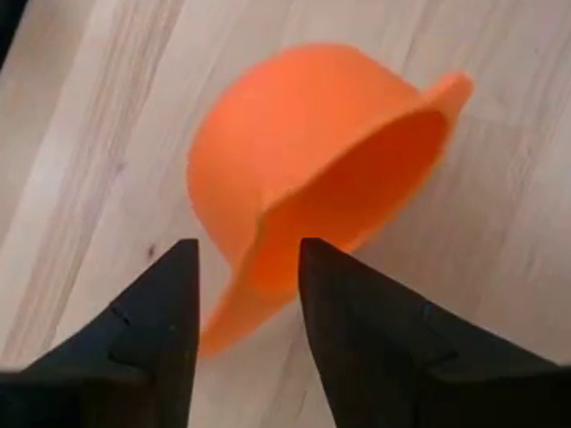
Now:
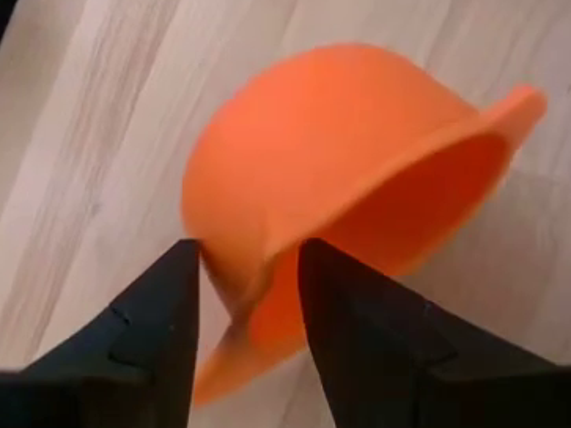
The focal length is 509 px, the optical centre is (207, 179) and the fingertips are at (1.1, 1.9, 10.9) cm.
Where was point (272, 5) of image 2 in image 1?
out of view
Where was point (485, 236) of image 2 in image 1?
[463, 182]
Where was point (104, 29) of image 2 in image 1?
[122, 6]
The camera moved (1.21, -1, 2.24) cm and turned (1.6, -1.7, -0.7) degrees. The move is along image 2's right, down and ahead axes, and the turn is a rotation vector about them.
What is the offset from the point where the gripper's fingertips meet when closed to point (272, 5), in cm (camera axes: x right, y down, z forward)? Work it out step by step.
Match in image 1: out of view, so can't triangulate
Depth by eye ~ 17.5 cm
Right of the camera = (x - centre x) * depth / focal length = (272 - 207) * 17.5 / 509 = 2.2 cm
Down from the camera = (y - centre y) * depth / focal length = (5 - 179) * 17.5 / 509 = -6.0 cm
Offset = (right, down, depth) - fingertips = (2.2, -6.0, 17.5) - (1.1, 1.9, 10.9) = (1.1, -7.9, 6.6) cm
Between the fingers? no
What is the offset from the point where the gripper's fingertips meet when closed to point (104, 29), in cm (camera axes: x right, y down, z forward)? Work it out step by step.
Match in image 1: (122, 6)
Lens distortion: small
Corrected for the turn = (122, 6) rotated by (-1.6, 1.7, 0.7) degrees = (140, 22)
Disparity in x = 140 - 104 = 36 px
Pixels from centre = 140 - 207 = -67 px
Depth = (focal length * move right - pixels from centre * move ahead) / disparity = (509 * 1.21 - (-67) * 2.24) / 36 = (615.89 - (-150.08)) / 36 = 765.97 / 36 = 21.3 cm
Right of the camera = (x - centre x) * depth / focal length = (104 - 207) * 21.3 / 509 = -4.3 cm
Down from the camera = (y - centre y) * depth / focal length = (29 - 179) * 21.3 / 509 = -6.3 cm
Offset = (right, down, depth) - fingertips = (-4.3, -6.3, 21.3) - (1.1, 1.9, 10.9) = (-5.4, -8.2, 10.4) cm
Between the fingers? no
